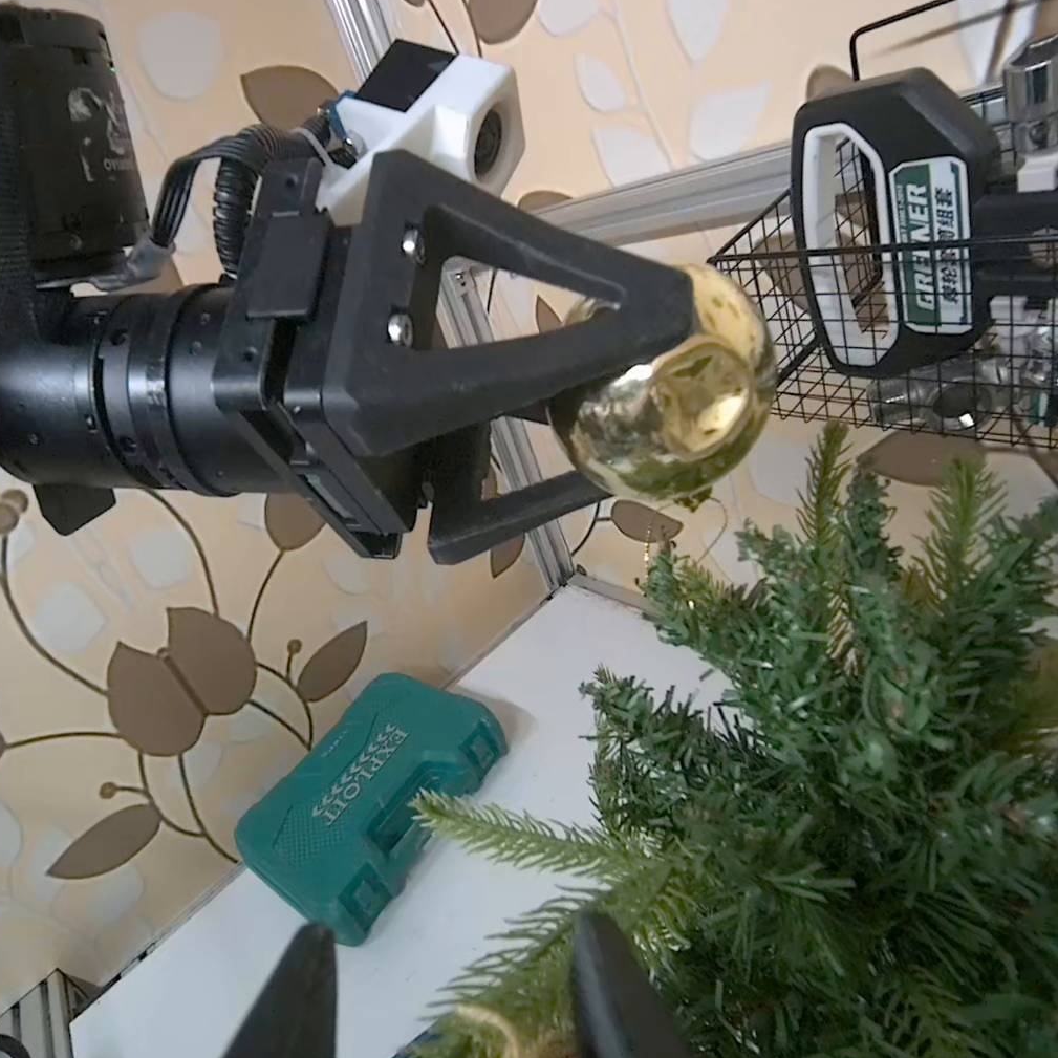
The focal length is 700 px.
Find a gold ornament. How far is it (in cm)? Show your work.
Position in the image: (688, 422)
Edge pixels: (639, 364), (751, 448)
Span in the image = √((751 − 639)² + (448 − 364)²) = 140 px
True span ≈ 3.4 cm
Depth = focal length × true span / span in the image = 700 × 3.4 / 140 = 17.0 cm
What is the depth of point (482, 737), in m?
0.724
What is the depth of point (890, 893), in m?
0.192
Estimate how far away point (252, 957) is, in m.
0.687
